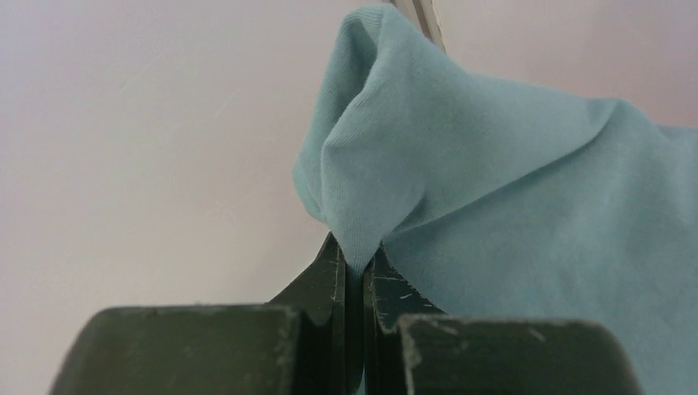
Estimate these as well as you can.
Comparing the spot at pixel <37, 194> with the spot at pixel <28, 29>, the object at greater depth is the spot at pixel <37, 194>.
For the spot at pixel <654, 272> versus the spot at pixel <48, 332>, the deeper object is the spot at pixel <48, 332>.
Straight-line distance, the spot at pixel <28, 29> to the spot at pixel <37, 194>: 0.10 m.
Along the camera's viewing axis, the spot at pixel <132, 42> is 0.22 m out.
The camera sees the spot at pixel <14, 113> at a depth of 0.20 m.
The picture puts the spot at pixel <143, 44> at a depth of 0.22 m.
